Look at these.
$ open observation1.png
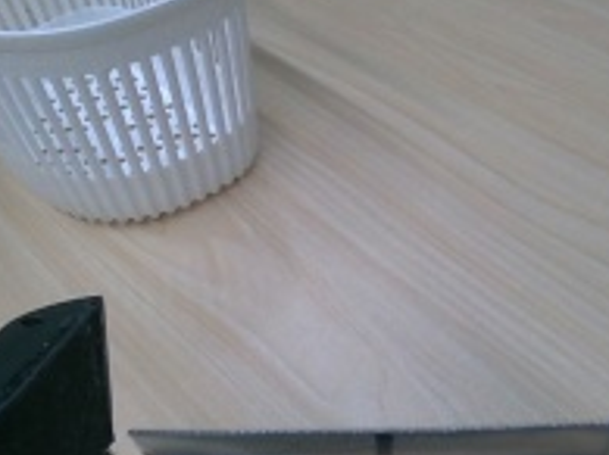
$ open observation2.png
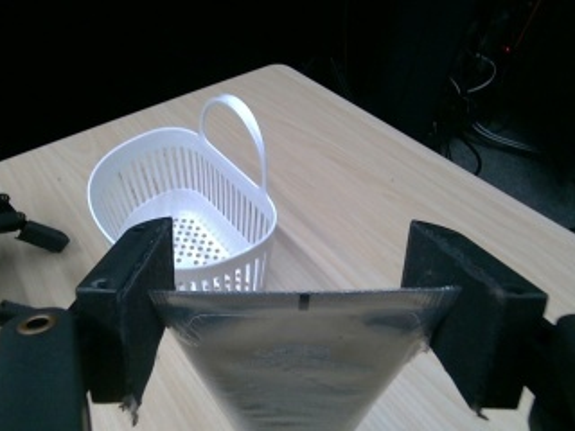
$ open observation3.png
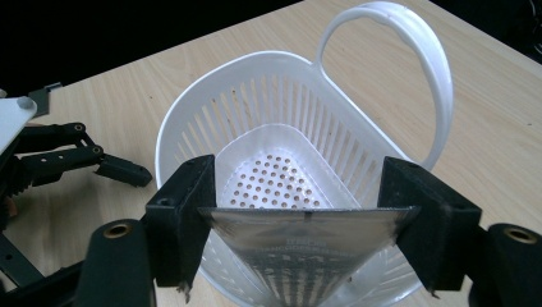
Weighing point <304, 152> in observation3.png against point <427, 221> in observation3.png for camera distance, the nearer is point <427, 221> in observation3.png.
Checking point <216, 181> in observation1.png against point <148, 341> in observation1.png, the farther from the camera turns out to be point <216, 181> in observation1.png.
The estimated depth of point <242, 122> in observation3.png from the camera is 225 millimetres.
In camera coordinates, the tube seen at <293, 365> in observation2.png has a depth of 77 millimetres.
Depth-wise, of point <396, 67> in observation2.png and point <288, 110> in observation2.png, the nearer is point <288, 110> in observation2.png.
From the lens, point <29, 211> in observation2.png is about 398 millimetres away.
